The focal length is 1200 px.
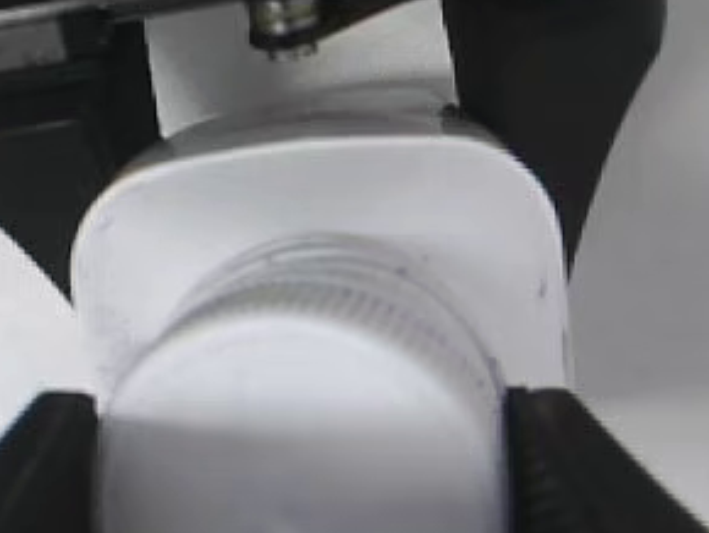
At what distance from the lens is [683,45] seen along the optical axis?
0.739 feet

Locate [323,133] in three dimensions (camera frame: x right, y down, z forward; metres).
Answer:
(-0.004, -0.017, 0.148)

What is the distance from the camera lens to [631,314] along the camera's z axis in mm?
233

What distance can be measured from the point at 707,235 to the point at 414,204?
0.341ft

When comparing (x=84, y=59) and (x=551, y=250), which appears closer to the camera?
(x=551, y=250)

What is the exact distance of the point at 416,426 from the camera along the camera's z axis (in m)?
0.105

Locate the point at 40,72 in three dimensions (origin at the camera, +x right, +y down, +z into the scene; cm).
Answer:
(-4.4, -2.7, 16.6)

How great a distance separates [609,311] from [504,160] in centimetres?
9.5

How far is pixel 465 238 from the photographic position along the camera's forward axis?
0.474 ft

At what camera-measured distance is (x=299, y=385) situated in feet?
0.344

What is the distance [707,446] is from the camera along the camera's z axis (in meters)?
0.236

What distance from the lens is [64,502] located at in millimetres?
102

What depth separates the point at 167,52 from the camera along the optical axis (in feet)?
0.750

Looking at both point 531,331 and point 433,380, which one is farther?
point 531,331

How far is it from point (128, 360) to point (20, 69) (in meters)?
0.046

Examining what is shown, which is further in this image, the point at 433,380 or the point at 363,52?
the point at 363,52

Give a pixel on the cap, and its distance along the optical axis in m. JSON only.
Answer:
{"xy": [299, 512], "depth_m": 0.107}

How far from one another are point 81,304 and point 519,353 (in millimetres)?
55
